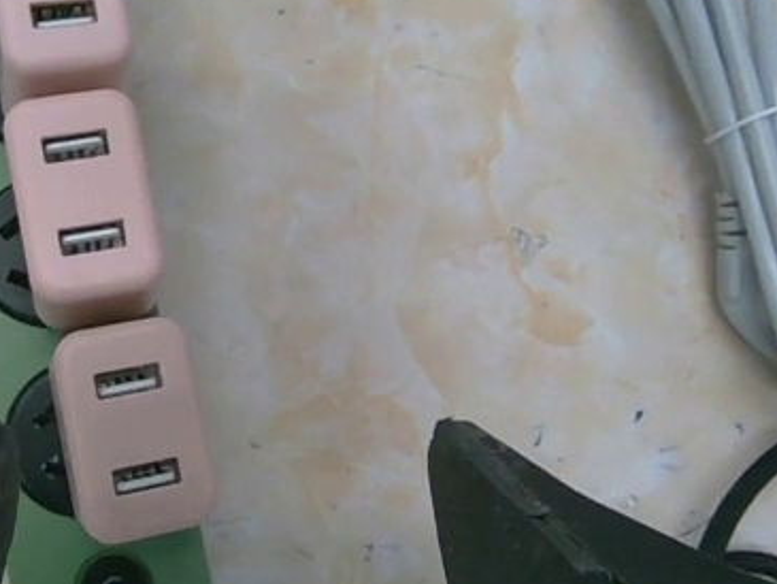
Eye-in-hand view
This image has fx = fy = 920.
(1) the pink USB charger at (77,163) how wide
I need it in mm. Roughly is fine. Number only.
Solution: 25
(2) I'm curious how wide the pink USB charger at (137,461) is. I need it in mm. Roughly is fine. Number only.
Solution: 25
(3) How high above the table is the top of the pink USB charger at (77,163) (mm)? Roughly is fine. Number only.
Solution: 78
